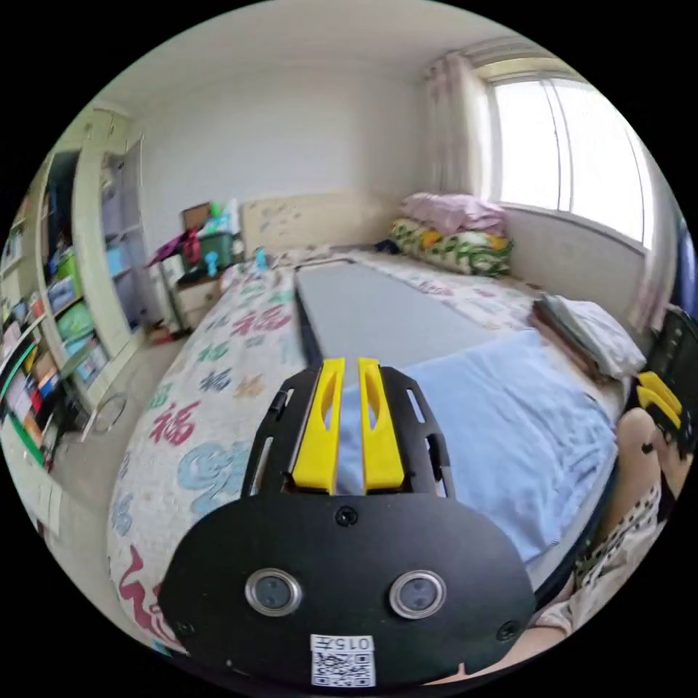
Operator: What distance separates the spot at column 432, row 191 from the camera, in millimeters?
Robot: 1952 millimeters.
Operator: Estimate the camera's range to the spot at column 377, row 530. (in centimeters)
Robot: 4 centimeters.
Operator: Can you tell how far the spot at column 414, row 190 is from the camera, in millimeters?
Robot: 2156 millimeters.
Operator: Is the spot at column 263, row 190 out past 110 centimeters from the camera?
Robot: Yes.
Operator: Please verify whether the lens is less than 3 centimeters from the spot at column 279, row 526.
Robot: No.
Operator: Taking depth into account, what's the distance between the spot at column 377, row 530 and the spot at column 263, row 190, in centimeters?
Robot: 274 centimeters.
